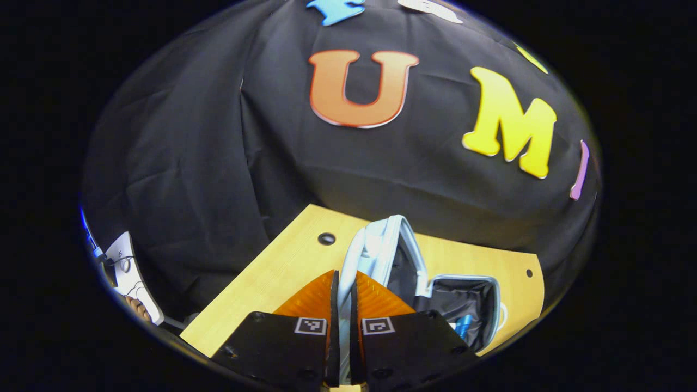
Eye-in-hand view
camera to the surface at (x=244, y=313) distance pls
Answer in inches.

~9.4 inches

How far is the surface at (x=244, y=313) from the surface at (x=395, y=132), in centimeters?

~60.3 centimeters

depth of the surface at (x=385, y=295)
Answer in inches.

~3.7 inches

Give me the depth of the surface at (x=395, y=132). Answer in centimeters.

~40.0 centimeters

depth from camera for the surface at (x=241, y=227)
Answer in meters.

~0.622 meters

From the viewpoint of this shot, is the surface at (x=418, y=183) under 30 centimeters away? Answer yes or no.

No

